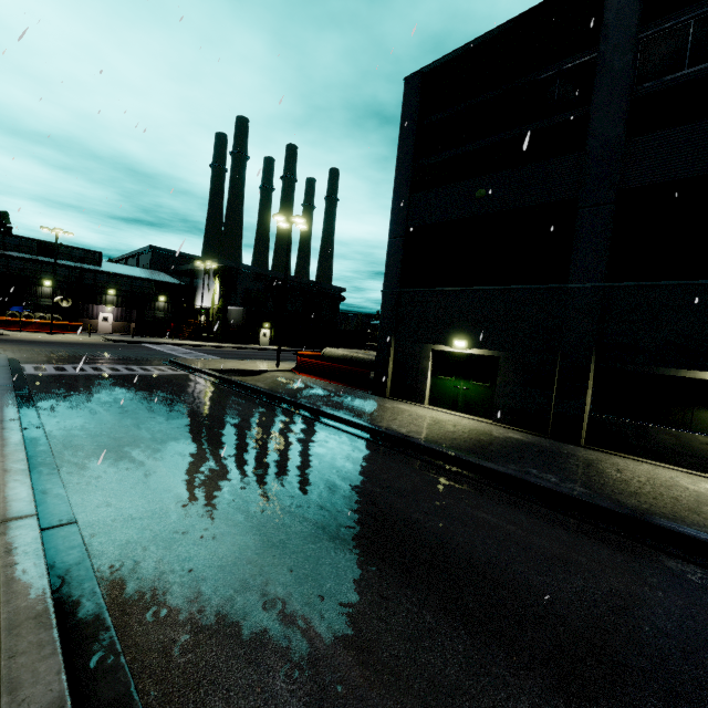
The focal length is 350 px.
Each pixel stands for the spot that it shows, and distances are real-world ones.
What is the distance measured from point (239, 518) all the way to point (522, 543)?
427 centimetres

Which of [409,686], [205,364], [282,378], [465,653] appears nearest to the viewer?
[409,686]

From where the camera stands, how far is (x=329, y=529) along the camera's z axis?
520 centimetres

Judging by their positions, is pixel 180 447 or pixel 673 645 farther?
pixel 180 447

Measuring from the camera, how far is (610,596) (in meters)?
4.33

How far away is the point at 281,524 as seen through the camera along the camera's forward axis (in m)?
5.18

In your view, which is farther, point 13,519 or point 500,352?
point 500,352

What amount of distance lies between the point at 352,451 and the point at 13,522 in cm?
612

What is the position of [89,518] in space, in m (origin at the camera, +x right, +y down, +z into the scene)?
(-3.64, 2.26, 4.86)

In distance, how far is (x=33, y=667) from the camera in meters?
2.50

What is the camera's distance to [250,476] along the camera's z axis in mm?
6762

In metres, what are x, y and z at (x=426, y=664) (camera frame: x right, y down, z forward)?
(0.65, 2.77, 3.16)

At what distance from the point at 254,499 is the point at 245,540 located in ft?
3.84

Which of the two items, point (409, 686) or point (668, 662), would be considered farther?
point (668, 662)

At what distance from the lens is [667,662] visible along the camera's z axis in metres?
3.45

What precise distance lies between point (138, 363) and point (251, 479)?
18.1 meters

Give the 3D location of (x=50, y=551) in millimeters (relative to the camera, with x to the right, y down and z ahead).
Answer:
(-3451, 2244, 4023)

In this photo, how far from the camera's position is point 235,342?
50.9 meters

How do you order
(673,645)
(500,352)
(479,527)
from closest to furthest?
1. (673,645)
2. (479,527)
3. (500,352)

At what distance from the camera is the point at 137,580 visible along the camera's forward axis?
382 centimetres

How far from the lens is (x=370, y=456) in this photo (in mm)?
8609

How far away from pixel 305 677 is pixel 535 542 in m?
4.04

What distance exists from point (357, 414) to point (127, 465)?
8.65m
